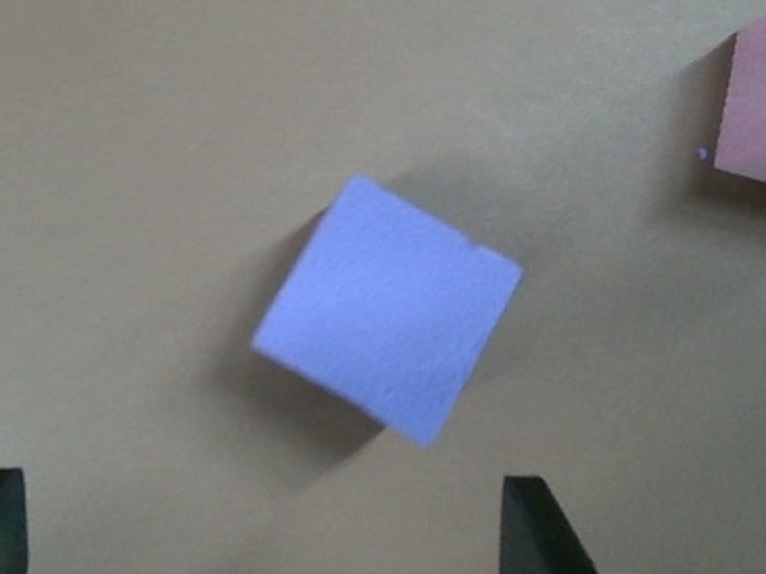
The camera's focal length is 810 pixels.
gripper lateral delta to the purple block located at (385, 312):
Right by 3.0 cm.
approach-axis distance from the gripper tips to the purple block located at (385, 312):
7.4 cm.
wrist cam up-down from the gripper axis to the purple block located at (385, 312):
Up by 2.7 cm.
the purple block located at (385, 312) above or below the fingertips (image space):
Above.
